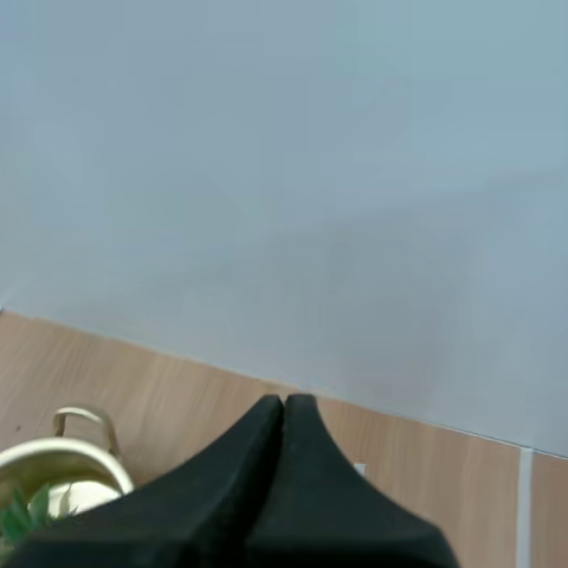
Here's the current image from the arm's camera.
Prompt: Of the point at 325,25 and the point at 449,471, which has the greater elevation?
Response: The point at 325,25.

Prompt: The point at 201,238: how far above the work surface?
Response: 23.6 cm.

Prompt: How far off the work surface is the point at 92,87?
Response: 34.4 cm.

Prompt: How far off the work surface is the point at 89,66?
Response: 35.5 cm.

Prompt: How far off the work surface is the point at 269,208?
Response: 28.2 cm.

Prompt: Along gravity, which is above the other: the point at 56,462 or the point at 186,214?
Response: The point at 186,214.

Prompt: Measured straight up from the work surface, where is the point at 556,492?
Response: 0.0 cm.

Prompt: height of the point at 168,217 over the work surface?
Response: 25.2 cm.

